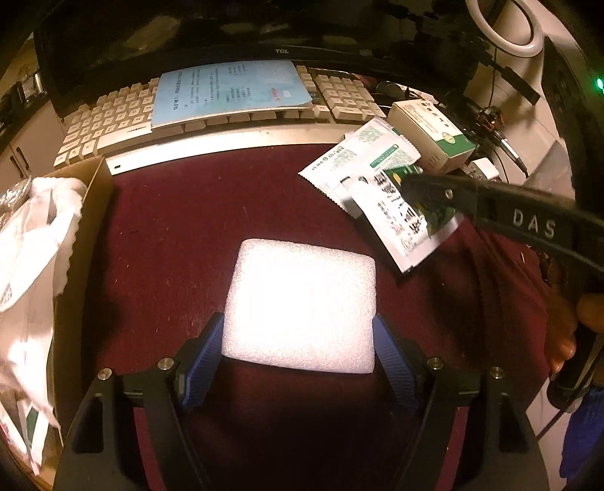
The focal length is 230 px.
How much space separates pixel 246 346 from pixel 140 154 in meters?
0.222

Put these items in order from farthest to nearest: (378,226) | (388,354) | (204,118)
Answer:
1. (204,118)
2. (378,226)
3. (388,354)

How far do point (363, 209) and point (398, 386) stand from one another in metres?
0.114

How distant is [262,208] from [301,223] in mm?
33

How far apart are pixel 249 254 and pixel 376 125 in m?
0.202

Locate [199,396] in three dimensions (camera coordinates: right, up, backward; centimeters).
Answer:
(-3.9, -5.4, -7.0)

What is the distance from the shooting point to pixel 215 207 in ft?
0.555

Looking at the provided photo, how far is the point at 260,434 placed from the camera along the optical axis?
9.8 cm

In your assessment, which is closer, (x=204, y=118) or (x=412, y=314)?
(x=412, y=314)

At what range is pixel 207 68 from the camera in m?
0.205

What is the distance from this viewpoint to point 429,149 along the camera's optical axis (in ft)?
0.721

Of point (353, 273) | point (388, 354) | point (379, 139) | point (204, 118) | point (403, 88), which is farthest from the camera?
point (403, 88)

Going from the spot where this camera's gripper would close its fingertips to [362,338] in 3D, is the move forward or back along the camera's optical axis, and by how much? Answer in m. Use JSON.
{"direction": "back", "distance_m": 0.020}

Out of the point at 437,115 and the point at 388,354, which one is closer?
the point at 388,354

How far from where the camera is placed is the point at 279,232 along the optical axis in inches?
6.51

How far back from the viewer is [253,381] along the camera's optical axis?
11.3 cm

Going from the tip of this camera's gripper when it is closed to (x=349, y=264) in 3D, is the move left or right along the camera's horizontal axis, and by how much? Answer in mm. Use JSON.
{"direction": "right", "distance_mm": 28}

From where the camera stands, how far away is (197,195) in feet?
0.569

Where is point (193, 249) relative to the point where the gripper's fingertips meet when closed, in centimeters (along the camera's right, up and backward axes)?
(-7.4, 3.7, -1.8)

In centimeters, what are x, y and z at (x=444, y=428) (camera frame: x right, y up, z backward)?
(4.0, -4.9, -4.2)

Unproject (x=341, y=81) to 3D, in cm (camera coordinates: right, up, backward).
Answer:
(6.0, 25.3, -26.7)

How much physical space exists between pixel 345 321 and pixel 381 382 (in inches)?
2.04

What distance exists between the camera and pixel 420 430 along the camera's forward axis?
44 millimetres

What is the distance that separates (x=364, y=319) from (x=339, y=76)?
0.339 m

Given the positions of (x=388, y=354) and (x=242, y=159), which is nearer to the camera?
(x=388, y=354)

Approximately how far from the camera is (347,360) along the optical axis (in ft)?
0.344

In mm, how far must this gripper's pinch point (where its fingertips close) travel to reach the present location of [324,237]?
63
